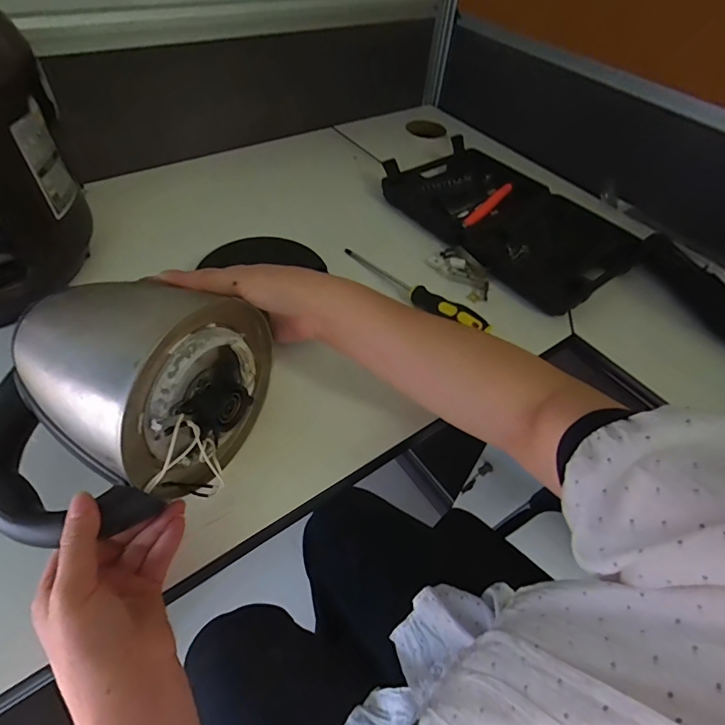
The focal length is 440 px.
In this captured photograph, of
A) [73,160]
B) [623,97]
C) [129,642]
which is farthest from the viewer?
[73,160]

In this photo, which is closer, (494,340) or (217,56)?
(494,340)

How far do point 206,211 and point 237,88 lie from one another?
214 millimetres

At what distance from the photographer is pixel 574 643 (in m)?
0.239

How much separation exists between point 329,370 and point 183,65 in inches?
23.81

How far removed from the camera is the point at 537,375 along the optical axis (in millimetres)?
353

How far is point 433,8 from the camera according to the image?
2.660ft

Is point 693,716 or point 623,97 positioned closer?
point 693,716

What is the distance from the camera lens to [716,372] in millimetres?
537

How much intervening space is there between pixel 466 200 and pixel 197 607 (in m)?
0.683

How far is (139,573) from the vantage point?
293 millimetres

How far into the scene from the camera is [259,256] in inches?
20.18

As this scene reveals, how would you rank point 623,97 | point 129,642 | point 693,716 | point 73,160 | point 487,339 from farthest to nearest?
1. point 73,160
2. point 623,97
3. point 487,339
4. point 129,642
5. point 693,716

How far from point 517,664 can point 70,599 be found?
0.249m

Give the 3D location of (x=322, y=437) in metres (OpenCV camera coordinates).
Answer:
(-0.040, 0.075, 0.436)

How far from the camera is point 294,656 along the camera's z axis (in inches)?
21.57

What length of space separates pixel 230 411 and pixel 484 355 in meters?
0.204

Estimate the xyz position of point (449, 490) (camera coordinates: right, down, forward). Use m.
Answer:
(0.210, 0.310, 1.058)

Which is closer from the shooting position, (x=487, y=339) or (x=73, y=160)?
(x=487, y=339)

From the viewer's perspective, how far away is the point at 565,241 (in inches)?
25.22

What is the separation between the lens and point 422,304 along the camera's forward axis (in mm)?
511

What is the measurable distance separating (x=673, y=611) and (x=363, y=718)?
369 mm

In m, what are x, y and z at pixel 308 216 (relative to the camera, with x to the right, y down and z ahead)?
(-0.085, -0.230, 0.690)
